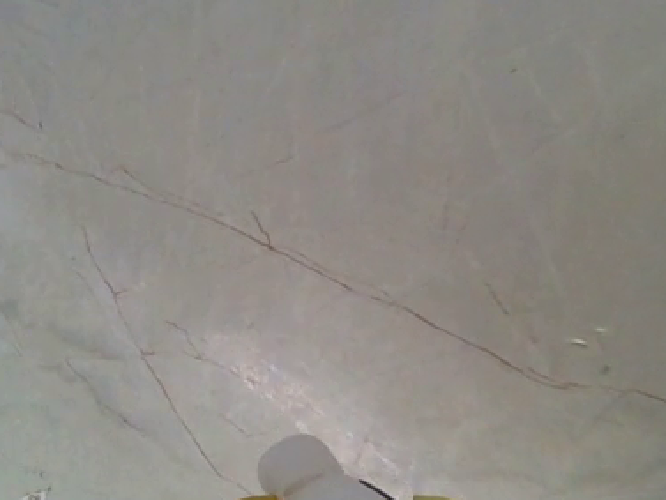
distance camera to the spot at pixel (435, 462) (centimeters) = 13
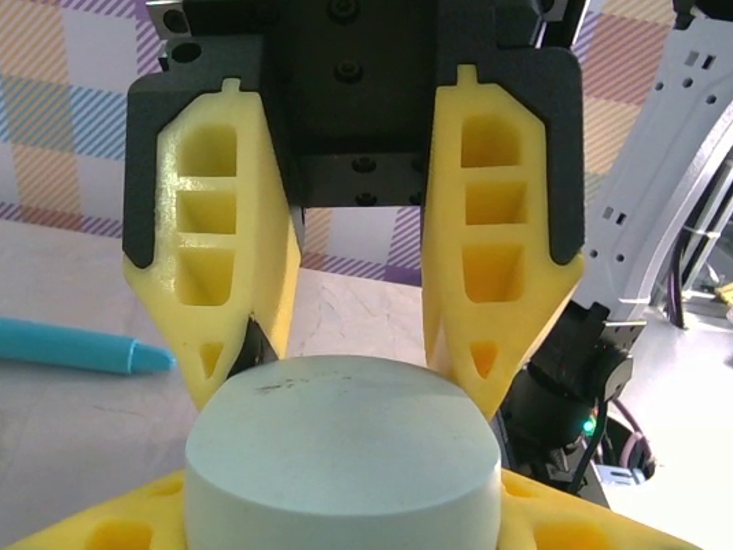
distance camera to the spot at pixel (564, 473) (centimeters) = 44
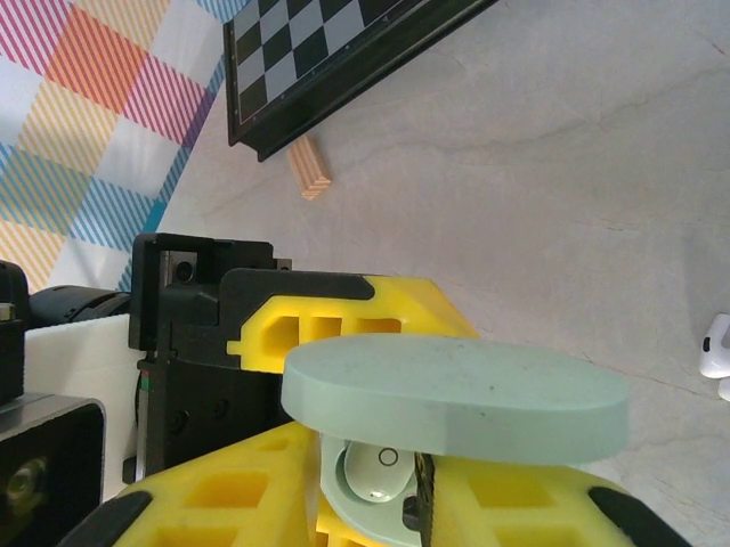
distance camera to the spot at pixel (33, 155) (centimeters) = 53
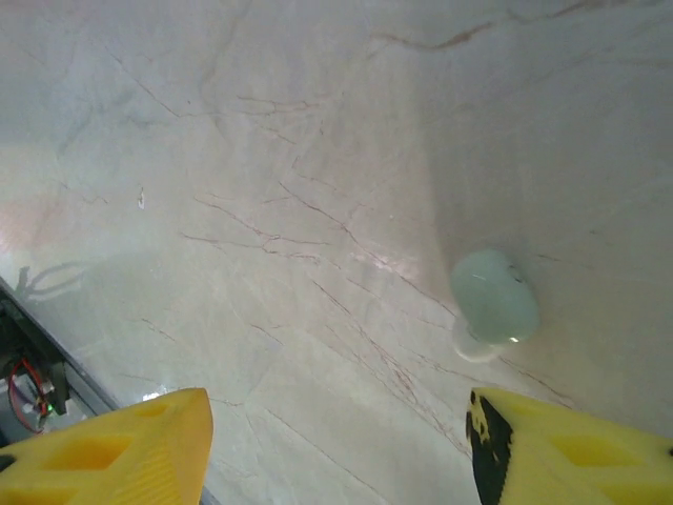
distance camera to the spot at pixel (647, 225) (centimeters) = 8
